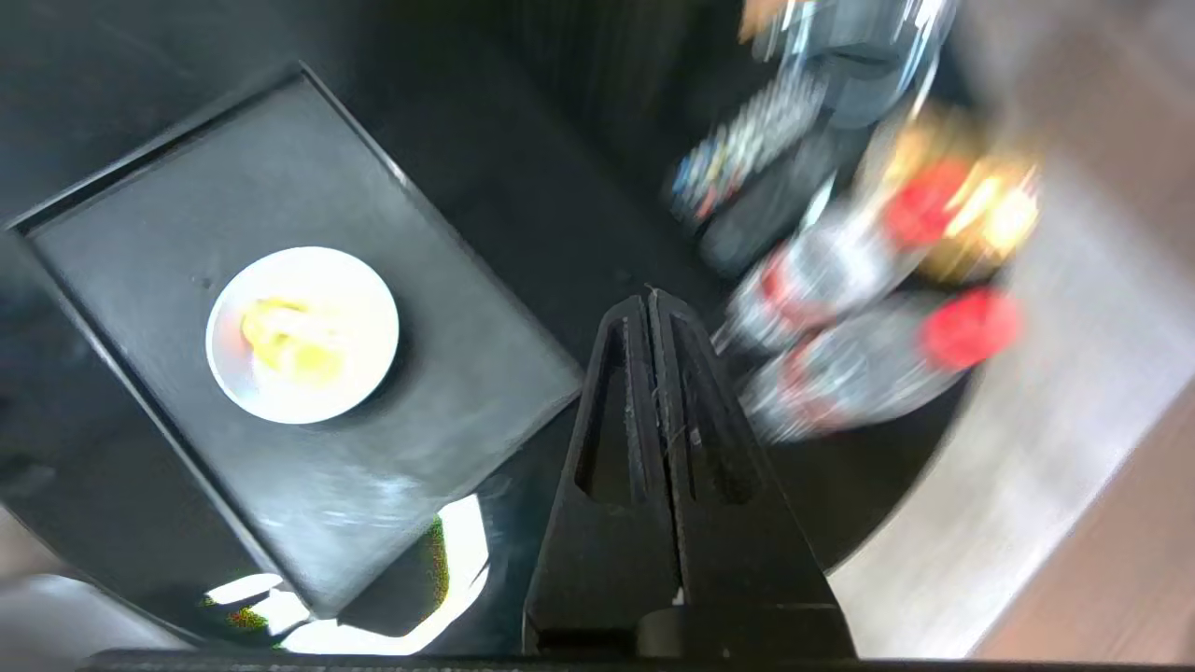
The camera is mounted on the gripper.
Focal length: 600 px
1. Which is physically smaller: the tray located at 267,178, or the white dish located at 313,276? Return JSON.
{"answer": "white dish"}
2. Right or left? Which way must the white dish located at 313,276 be moved for it to appear horizontally centred in the photo? Return JSON.
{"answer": "right"}
3. To sit in the horizontal centre of the image, should the tray located at 267,178 move right or left? Return JSON.
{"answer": "right"}
